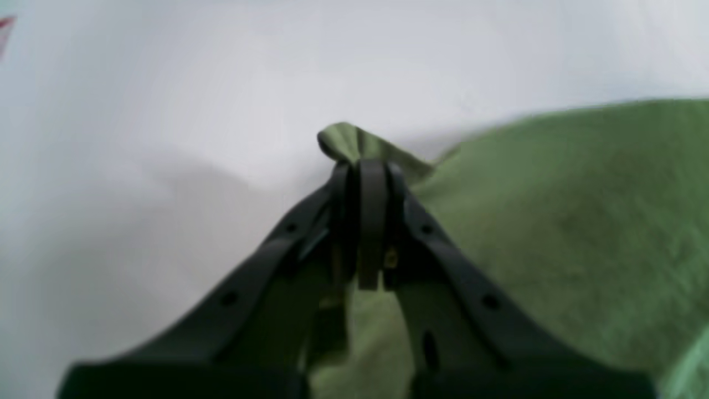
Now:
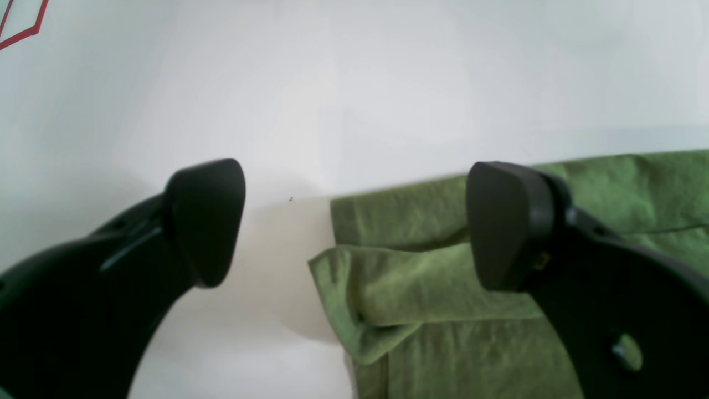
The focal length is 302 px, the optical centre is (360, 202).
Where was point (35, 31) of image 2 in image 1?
out of view
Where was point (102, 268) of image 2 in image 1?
on the gripper
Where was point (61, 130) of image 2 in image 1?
out of view
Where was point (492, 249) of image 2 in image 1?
on the gripper
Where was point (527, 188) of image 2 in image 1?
on the gripper
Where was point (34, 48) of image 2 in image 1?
out of view
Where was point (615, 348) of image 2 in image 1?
on the gripper
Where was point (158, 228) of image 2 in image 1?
on the gripper
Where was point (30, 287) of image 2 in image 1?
on the gripper
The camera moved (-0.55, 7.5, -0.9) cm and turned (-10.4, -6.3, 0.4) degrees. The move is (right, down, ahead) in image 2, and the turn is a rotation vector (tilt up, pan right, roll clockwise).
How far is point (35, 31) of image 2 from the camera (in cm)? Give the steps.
In image 1: out of view, so can't triangulate
Estimated depth: about 25.8 cm
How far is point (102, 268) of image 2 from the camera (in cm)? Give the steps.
In image 1: it moves with the camera, so can't triangulate
Estimated depth: about 5.5 cm
